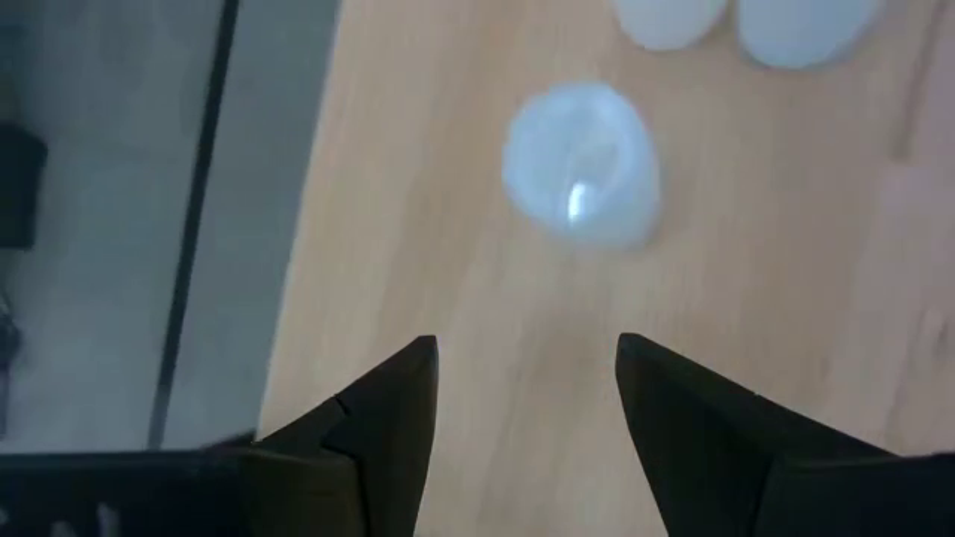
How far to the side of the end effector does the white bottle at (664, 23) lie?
1.8 inches to the right
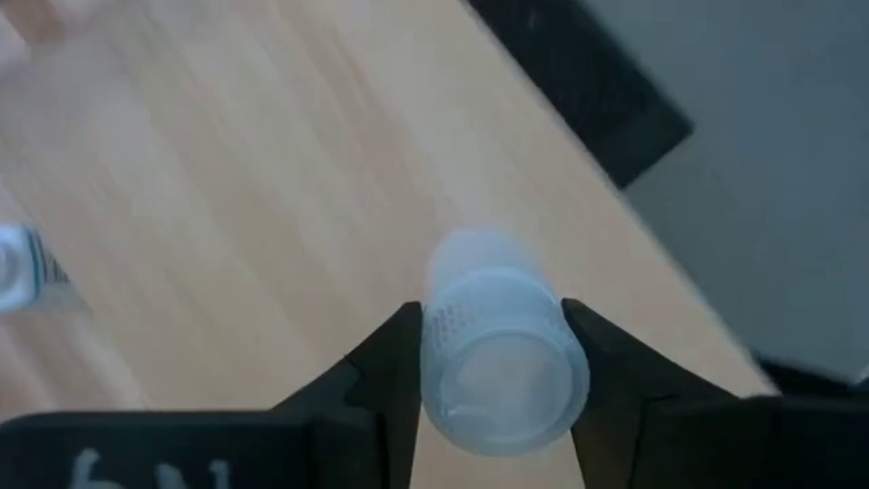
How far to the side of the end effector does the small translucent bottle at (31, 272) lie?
10.0 inches to the left
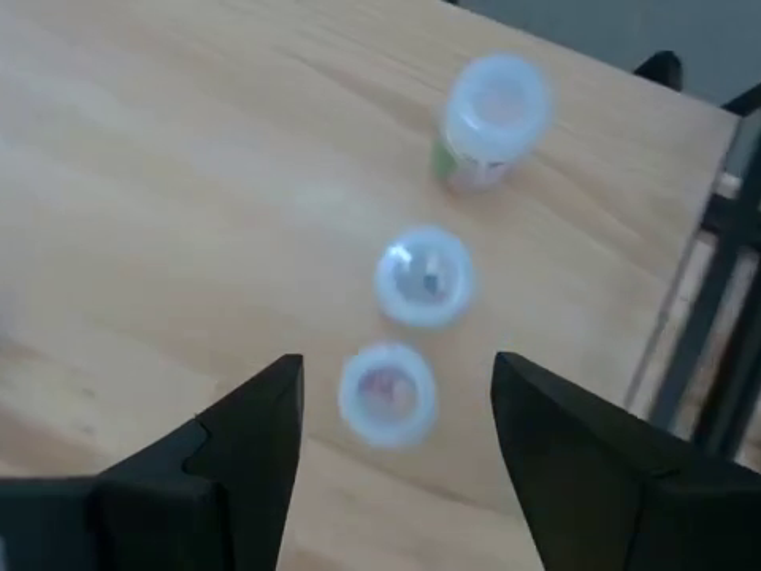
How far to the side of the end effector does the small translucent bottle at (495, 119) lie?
1.4 inches to the right
